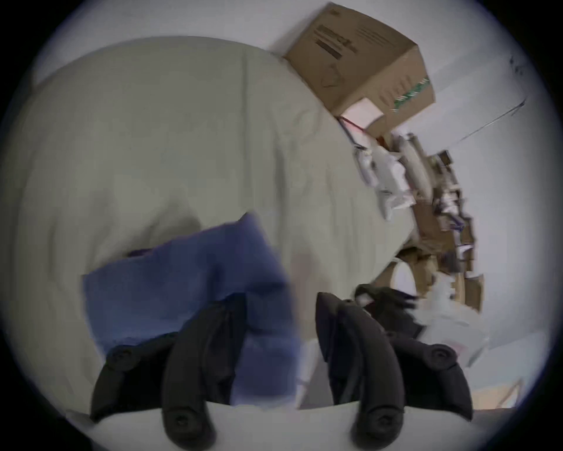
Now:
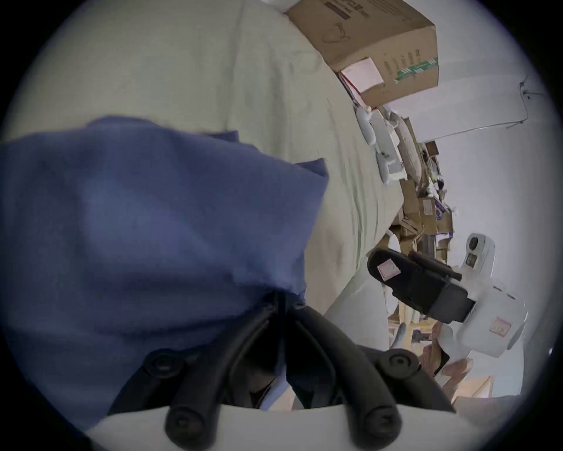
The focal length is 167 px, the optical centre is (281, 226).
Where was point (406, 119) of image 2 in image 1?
[412, 138]
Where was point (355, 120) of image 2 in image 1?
[356, 167]
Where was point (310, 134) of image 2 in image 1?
[308, 211]
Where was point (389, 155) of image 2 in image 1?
[392, 192]
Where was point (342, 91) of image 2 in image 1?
[343, 140]
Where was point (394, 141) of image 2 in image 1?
[397, 174]
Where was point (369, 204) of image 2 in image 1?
[364, 246]
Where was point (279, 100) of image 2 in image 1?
[284, 191]
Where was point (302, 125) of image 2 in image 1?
[301, 206]
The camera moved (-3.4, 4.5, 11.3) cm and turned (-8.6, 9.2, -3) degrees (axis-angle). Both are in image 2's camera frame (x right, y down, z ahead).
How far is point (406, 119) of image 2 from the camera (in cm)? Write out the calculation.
Same point in image 1: (412, 138)
Lens distortion: too large to triangulate
Estimated depth ≈ 100.1 cm
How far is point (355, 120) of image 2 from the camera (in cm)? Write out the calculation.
Same point in image 1: (356, 167)
Lens distortion: too large to triangulate
Estimated depth ≈ 39.0 cm
